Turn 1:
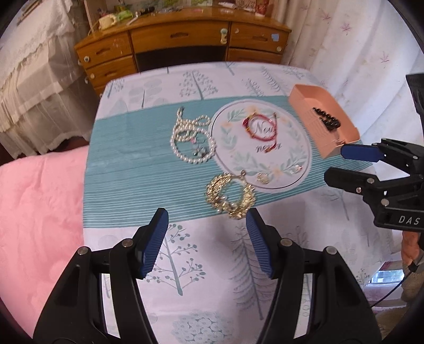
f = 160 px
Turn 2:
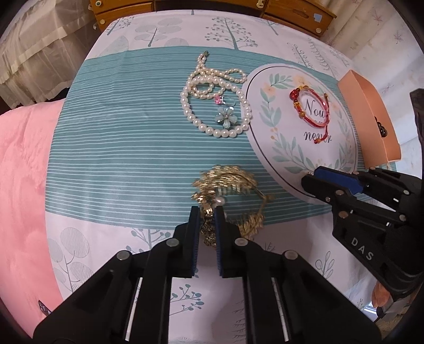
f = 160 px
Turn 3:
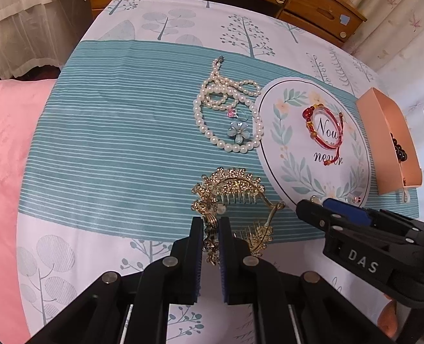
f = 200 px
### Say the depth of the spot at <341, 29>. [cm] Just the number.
55.4

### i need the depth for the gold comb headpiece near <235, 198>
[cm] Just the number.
13.4

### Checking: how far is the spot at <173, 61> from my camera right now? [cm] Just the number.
20.4

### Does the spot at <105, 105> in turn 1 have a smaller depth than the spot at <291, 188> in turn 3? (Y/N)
N.

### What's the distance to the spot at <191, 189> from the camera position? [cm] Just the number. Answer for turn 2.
13.9

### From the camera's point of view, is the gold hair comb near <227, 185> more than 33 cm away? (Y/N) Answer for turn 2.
N.

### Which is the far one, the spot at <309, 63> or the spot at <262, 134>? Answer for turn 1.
spot at <309, 63>

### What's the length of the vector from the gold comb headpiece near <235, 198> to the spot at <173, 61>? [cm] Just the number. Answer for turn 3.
17.4

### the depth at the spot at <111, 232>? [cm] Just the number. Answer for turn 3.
14.2

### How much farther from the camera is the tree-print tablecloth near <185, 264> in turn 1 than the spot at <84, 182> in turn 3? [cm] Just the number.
3.9

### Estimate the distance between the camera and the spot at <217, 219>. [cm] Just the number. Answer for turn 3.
12.3

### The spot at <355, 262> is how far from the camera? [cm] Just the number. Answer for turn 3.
7.7

